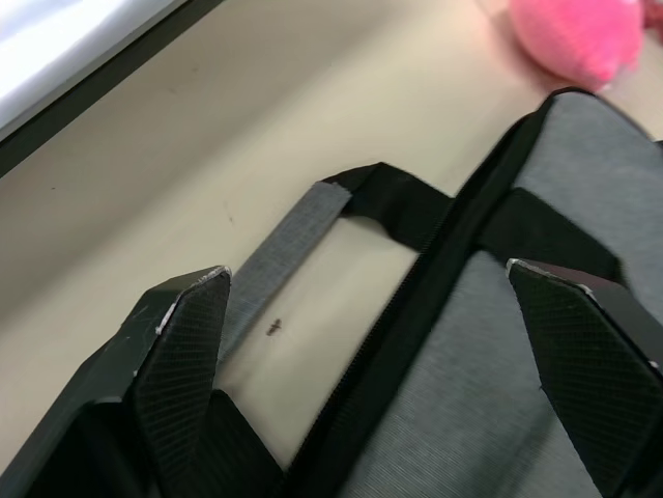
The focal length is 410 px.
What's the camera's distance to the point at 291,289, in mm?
155 millimeters
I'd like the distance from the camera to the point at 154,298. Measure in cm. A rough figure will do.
7 centimeters
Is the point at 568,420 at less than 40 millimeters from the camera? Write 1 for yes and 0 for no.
0
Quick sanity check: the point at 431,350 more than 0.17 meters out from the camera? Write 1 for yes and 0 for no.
0
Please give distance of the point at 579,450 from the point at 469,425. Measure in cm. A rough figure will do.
5 centimeters
